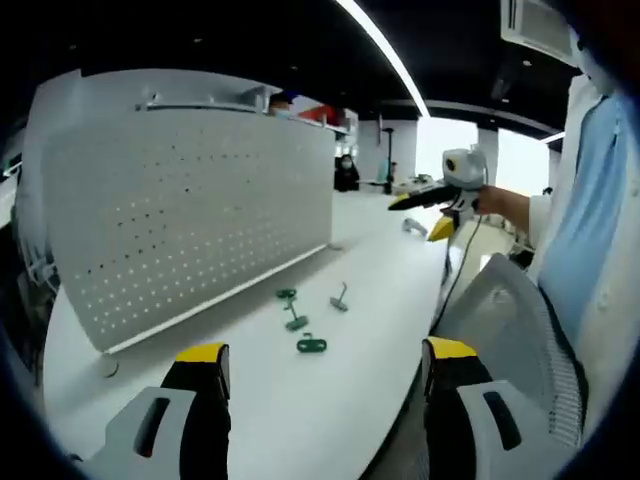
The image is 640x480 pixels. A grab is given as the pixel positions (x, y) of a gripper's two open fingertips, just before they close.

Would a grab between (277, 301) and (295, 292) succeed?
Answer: No

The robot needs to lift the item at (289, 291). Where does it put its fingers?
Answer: [[271, 296], [302, 295]]

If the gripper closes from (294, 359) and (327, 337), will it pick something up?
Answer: No

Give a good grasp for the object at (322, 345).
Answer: [[289, 350], [333, 345]]

